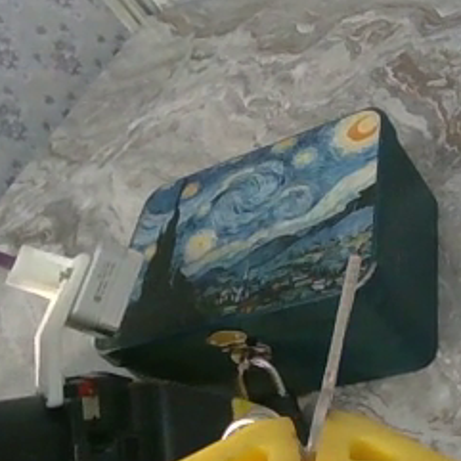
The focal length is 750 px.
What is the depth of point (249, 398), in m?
0.391
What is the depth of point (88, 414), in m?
0.311
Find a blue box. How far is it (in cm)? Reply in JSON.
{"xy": [247, 241], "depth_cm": 39.9}
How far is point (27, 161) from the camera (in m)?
0.916
